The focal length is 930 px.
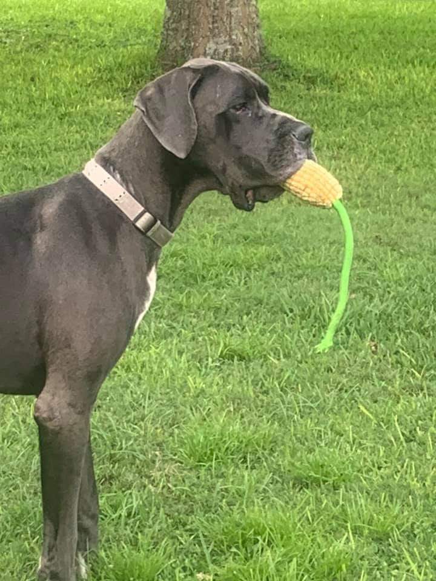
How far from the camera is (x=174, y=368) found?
4859 mm

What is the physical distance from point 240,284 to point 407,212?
2122mm

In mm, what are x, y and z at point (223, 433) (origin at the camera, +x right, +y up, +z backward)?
(26, -651, -4238)

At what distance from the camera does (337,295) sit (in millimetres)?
5707

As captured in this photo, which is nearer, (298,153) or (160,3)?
(298,153)

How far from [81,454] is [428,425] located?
6.39 feet

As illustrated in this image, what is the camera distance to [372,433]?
14.1 feet

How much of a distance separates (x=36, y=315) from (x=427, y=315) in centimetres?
303

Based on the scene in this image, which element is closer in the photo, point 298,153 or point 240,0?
point 298,153

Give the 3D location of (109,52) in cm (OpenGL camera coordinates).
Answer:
(-142, 313, -1221)

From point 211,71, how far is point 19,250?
88cm

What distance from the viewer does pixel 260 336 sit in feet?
17.1

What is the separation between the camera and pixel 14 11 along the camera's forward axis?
52.0 ft

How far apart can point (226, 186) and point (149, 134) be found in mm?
314

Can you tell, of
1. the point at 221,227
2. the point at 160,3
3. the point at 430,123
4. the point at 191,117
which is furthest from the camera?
the point at 160,3

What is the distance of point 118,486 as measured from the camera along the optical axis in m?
3.99

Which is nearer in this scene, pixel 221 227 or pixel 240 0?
pixel 221 227

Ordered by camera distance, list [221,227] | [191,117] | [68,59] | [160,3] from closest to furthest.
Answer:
1. [191,117]
2. [221,227]
3. [68,59]
4. [160,3]

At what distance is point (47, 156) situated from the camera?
28.4 ft

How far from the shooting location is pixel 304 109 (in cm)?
1016

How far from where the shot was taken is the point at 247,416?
4.47 metres

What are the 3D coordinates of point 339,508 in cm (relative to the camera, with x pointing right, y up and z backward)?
(49, -88, -376)

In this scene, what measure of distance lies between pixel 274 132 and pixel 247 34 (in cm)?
808
